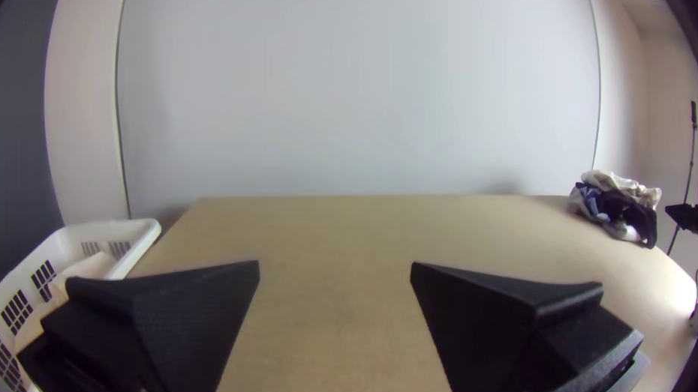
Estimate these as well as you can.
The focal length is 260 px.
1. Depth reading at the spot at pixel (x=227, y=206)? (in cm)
Approximately 47.7 cm
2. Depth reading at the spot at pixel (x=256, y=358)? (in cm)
Approximately 18.2 cm
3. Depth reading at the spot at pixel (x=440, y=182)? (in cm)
Approximately 72.4 cm
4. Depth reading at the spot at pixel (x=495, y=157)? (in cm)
Approximately 71.9 cm
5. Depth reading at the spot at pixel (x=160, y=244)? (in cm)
Approximately 32.5 cm
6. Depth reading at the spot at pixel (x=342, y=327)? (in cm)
Approximately 22.7 cm
